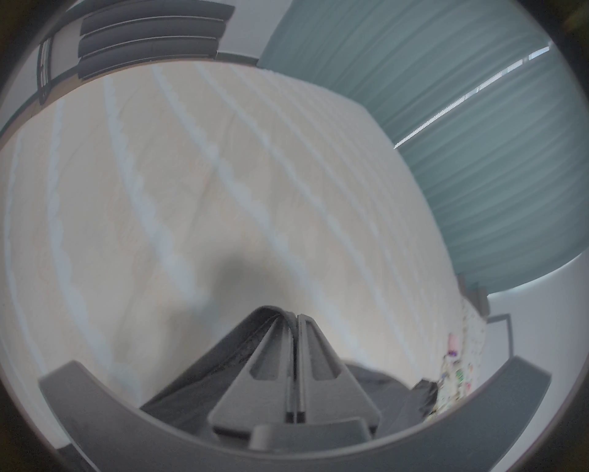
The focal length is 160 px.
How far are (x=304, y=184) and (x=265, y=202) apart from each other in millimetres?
65

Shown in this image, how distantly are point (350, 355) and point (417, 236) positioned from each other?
410mm

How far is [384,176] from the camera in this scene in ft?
1.266

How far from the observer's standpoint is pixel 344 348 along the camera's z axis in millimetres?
142

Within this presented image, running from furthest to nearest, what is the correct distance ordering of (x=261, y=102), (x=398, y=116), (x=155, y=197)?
(x=398, y=116)
(x=261, y=102)
(x=155, y=197)

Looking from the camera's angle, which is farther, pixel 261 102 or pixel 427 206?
pixel 427 206

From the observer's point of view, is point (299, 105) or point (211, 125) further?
point (299, 105)

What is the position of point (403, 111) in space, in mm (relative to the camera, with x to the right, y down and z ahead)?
(801, -911, 825)

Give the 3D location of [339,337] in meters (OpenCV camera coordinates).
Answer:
(0.047, 0.104, 0.144)

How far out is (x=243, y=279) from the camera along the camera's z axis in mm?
116

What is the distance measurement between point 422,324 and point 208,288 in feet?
1.339

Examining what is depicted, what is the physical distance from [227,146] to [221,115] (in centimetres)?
5.9

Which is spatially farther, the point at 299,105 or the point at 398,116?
the point at 398,116

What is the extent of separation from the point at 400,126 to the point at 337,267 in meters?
1.338

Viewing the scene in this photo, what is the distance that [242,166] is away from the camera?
15.2 centimetres

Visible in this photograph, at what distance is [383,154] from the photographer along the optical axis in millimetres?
495

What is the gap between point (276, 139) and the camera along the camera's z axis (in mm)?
195

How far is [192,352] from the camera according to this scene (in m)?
0.079

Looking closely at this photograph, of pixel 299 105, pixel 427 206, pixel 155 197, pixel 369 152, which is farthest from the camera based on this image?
pixel 427 206

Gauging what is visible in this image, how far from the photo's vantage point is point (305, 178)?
197mm

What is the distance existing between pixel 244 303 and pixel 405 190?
1.977 ft

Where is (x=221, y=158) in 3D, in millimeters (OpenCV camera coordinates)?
(-72, -78, 142)

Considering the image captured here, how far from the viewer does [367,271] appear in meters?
0.203
